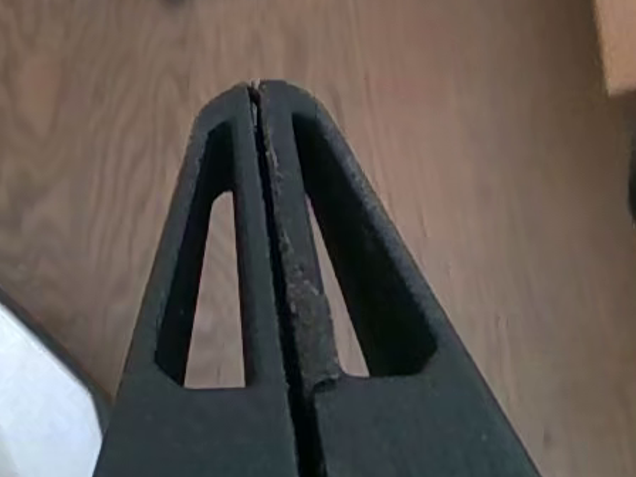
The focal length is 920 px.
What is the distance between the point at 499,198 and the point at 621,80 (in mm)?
180

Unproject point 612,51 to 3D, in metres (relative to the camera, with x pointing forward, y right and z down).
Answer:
(0.715, 0.220, -0.142)

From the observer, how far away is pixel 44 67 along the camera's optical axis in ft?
2.830

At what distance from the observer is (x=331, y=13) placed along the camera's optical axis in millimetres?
883

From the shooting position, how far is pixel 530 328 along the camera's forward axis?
2.754 feet

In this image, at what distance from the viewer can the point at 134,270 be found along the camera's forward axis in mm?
844

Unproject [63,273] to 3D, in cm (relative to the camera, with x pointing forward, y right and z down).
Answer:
(83.3, -23.6, 3.3)

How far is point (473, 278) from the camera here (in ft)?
2.773

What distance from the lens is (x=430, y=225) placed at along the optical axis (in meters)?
0.855

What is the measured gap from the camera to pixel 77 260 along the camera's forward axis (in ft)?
2.741

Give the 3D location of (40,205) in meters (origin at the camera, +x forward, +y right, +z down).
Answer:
(0.841, -0.262, -0.030)

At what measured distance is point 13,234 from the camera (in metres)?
0.835

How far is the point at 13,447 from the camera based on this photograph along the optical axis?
573 mm
